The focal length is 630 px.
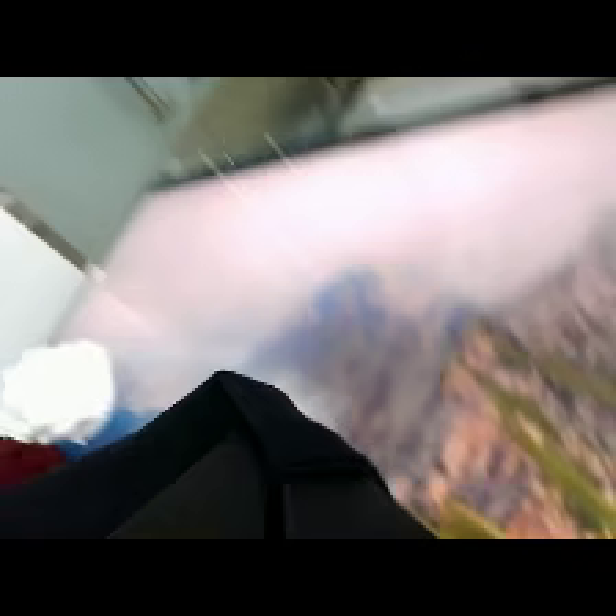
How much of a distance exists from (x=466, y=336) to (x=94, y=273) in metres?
0.886

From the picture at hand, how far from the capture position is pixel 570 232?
71.0cm

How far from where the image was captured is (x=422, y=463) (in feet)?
2.083

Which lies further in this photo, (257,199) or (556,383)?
(257,199)

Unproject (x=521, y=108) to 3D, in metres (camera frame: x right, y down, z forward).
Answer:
(0.348, -0.320, 0.867)

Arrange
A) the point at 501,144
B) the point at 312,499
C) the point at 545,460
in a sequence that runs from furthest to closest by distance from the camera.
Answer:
the point at 501,144
the point at 545,460
the point at 312,499

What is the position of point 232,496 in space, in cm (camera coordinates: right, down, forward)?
(-0.7, 3.3, 13.5)

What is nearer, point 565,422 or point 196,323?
point 565,422

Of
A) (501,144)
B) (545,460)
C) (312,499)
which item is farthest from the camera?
(501,144)

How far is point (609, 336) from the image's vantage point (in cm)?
60.6

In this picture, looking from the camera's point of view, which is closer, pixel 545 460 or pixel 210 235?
pixel 545 460

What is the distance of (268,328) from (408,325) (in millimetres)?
224

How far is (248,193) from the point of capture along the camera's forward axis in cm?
116.3

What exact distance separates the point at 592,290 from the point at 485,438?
0.638 ft

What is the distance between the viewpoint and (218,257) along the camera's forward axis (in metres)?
1.097

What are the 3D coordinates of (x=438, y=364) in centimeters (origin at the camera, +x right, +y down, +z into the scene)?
(19.0, 2.4, 70.0)

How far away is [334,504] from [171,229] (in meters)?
1.175

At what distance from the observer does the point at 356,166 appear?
1017mm

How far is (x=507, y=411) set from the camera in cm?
61.8

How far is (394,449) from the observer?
66.4cm

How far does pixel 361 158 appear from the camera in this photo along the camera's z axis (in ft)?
3.355

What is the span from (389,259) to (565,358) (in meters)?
0.292

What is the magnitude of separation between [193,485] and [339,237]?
0.825 metres
